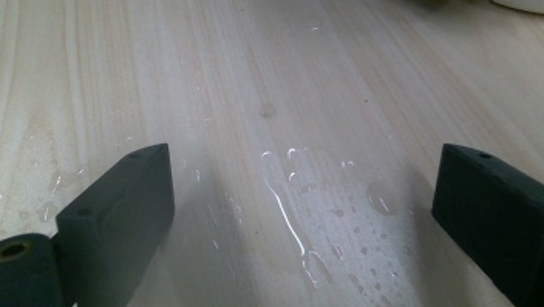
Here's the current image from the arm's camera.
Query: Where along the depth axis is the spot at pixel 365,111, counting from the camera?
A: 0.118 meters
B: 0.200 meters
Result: A: 0.118 meters
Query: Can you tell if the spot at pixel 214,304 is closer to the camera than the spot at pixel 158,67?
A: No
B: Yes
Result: B: Yes
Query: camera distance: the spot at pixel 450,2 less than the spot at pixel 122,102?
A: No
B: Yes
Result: A: No
